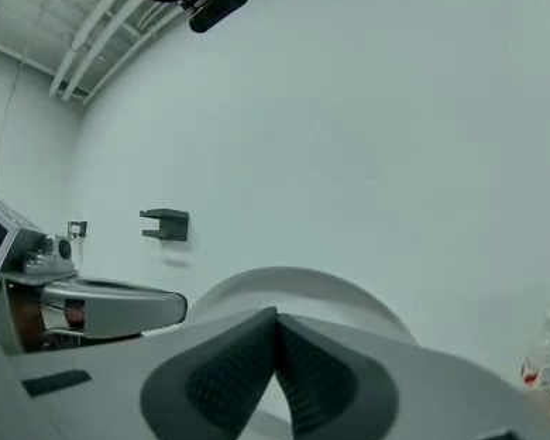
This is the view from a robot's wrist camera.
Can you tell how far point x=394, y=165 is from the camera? Point x=394, y=165 has a depth from the camera of 41.0 cm.
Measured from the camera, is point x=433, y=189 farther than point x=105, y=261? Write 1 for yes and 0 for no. 0
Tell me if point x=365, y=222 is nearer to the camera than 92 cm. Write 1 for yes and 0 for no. 1
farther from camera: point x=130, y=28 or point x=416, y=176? Of the pair point x=130, y=28 and point x=416, y=176, the one farther out is point x=130, y=28.
